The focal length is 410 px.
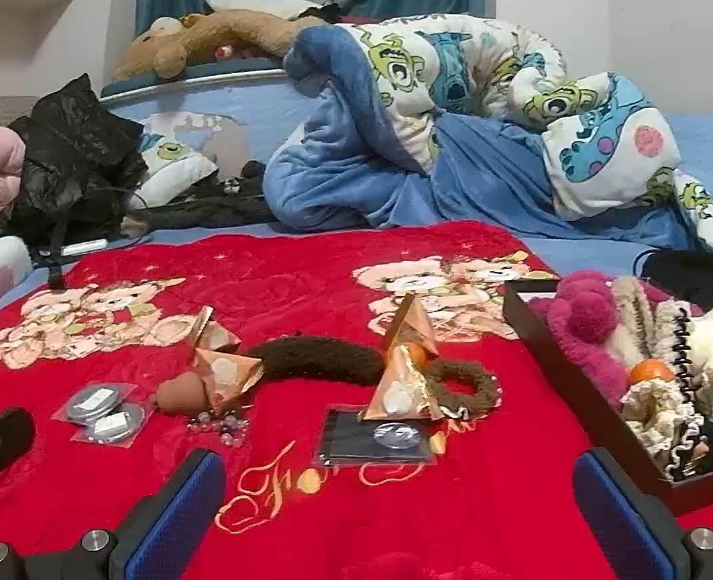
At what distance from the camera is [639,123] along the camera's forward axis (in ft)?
2.416

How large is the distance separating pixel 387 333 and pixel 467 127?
2.534ft

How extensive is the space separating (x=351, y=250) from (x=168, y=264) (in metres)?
0.329

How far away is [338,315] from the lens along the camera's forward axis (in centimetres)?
46.4

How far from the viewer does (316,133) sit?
93.6 centimetres

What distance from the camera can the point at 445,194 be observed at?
91.5 cm

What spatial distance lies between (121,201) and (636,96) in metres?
1.383

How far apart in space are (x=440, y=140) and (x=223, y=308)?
0.708m

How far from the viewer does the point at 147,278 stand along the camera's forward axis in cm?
62.2

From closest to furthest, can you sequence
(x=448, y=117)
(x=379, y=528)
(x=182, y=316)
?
(x=379, y=528) < (x=182, y=316) < (x=448, y=117)

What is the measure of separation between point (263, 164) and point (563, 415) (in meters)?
1.279

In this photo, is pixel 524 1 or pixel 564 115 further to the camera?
pixel 524 1

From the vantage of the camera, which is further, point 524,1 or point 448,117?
point 524,1

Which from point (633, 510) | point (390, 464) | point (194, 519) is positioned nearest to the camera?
point (633, 510)

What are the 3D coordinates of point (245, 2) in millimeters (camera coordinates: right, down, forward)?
(-516, -1272, 1454)

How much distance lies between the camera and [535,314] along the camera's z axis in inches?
14.02

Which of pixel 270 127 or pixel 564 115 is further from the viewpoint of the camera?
pixel 270 127

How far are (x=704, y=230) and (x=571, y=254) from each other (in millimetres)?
357

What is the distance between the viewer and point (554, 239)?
0.841 meters

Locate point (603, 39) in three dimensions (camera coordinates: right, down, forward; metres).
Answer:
(0.886, -0.983, 1.143)

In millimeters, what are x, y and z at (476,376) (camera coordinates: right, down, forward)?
(93, 67, 308)

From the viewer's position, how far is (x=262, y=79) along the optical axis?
1.253 meters

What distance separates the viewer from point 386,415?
0.268m
